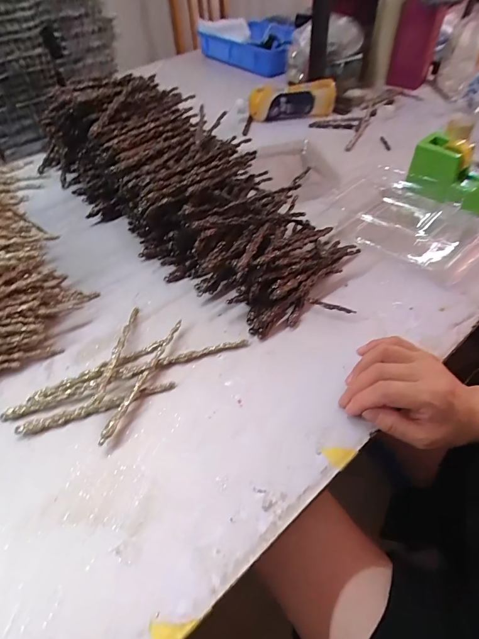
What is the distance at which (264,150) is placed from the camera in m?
0.72

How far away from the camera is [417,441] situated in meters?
0.33

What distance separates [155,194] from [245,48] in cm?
73.0

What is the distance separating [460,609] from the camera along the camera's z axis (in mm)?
421

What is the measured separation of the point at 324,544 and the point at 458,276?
36.8 centimetres

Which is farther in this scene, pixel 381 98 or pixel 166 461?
pixel 381 98

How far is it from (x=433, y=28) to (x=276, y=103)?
66.6 cm

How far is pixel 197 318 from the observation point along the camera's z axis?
1.484 ft

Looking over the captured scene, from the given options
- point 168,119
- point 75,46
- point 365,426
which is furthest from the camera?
point 75,46

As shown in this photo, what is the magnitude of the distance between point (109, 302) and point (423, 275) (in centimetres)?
41.3

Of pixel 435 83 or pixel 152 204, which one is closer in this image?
pixel 152 204

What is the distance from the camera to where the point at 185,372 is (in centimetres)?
39.8

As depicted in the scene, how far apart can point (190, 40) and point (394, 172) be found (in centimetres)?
145.3

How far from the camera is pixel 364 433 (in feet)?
1.13

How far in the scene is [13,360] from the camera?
1.327 ft

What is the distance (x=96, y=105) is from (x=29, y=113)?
0.27 metres

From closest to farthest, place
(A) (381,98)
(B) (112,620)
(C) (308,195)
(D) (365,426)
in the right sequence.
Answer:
1. (B) (112,620)
2. (D) (365,426)
3. (C) (308,195)
4. (A) (381,98)

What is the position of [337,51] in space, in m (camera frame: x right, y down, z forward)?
(0.236, -0.643, 0.879)

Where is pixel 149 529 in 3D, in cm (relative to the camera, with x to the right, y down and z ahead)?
(-7.4, 17.3, 30.1)

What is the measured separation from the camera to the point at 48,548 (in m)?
0.29

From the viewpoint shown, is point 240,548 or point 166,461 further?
point 166,461

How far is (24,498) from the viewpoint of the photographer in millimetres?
324

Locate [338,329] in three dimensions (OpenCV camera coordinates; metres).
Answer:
(0.116, 0.012, 0.428)
